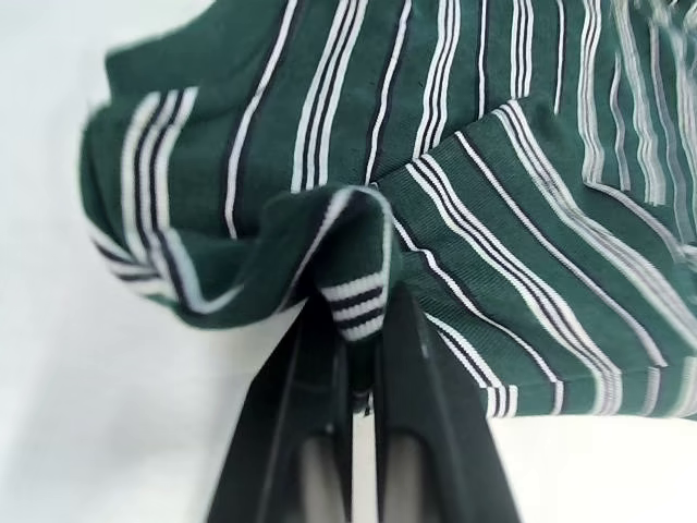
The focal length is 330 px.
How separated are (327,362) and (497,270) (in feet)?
0.26

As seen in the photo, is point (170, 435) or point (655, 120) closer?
point (170, 435)

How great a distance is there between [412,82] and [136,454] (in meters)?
0.15

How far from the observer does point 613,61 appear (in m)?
0.18

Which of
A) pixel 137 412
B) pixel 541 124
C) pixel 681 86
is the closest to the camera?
pixel 137 412

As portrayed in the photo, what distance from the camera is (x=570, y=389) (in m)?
0.11

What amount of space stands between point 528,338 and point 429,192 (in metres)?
0.06

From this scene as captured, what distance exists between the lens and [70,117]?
9.8cm

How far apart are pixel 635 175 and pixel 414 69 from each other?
12.8 centimetres

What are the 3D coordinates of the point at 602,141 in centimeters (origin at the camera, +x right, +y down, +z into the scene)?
(12.5, -6.8, 16.6)

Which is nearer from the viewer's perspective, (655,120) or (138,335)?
(138,335)

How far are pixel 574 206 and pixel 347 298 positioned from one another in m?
0.12

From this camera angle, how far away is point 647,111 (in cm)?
18.7

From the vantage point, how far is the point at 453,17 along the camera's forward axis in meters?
0.14

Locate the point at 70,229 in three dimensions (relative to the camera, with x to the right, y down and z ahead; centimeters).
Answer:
(-8.3, -1.4, 9.7)

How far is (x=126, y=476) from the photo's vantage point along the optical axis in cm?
9.3

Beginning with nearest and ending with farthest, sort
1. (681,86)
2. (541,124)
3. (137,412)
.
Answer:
(137,412), (541,124), (681,86)

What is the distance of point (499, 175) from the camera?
0.12 metres

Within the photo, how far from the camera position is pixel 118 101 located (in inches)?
3.88

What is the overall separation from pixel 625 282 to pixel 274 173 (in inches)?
5.28

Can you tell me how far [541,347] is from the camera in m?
0.11

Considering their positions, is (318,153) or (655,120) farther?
(655,120)

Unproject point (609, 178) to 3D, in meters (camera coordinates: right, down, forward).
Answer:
(0.124, -0.047, 0.159)
